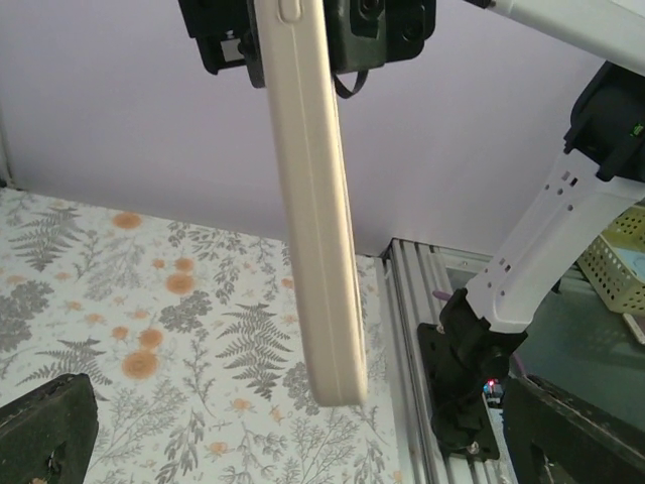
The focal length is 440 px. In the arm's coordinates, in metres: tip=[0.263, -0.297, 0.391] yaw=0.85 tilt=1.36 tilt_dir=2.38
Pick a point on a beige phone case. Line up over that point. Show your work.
Beige phone case: pixel (291, 24)
Going straight down, the gripper lands at: (300, 398)
Offset right in the image ≈ -0.013 m
Offset up in the image ≈ 0.027 m
Image right, in the arm's axes = (cos(yaw), sin(yaw)) = (cos(0.85), sin(0.85)) = (0.660, 0.751)
Image up, in the arm's axes = (-sin(yaw), cos(yaw)) = (-0.751, 0.660)
Move = offset right × image right + offset up × image up = -0.013 × (0.660, 0.751) + 0.027 × (-0.751, 0.660) = (-0.029, 0.008) m
Target = tip + move = (0.263, -0.297) + (-0.029, 0.008) = (0.234, -0.289) m
Distance to move = √((-0.029)² + 0.008²) = 0.030 m
Lined up before moving (within 0.02 m)? 0.030 ≥ 0.02, so no
